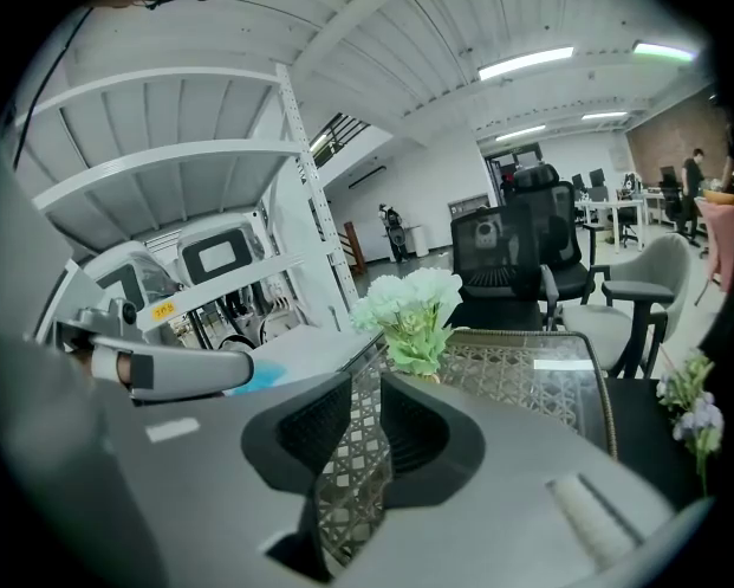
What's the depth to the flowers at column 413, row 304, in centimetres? 19.5 centimetres
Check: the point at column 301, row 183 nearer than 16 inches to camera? no
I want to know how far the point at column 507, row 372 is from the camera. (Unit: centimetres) 31.2 centimetres
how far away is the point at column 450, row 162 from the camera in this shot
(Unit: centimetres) 300.7 centimetres
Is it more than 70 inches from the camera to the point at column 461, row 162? yes
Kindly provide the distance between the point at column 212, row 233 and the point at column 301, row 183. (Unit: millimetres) 736 millimetres
